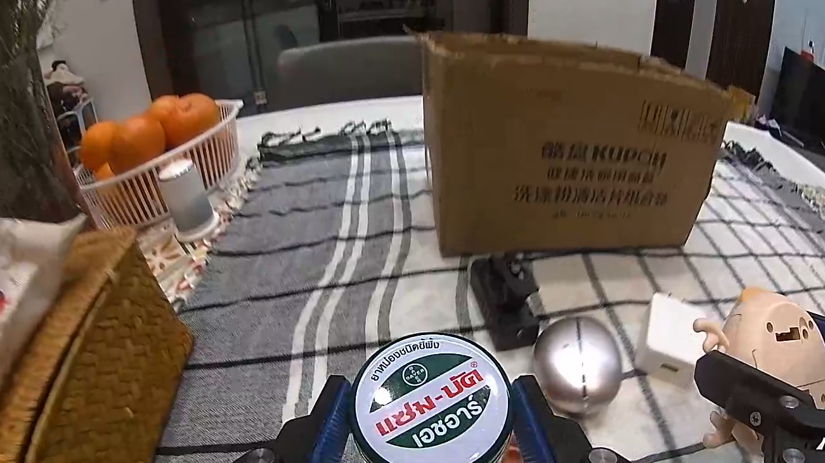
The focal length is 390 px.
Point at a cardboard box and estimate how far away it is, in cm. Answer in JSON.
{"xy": [556, 145], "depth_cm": 23.4}
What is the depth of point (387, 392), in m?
0.11
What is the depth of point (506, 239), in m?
0.29
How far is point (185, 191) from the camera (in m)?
0.30
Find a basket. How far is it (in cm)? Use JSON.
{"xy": [126, 199], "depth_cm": 32.3}
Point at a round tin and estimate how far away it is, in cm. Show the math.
Position in the image: (433, 417)
Opposite edges: (352, 411), (510, 411)
Span in the image = 510 − 352 = 158 px
Physical span ≈ 4.5 cm
Depth = focal length × physical span / span in the image = 390 × 4.5 / 158 = 11.1 cm
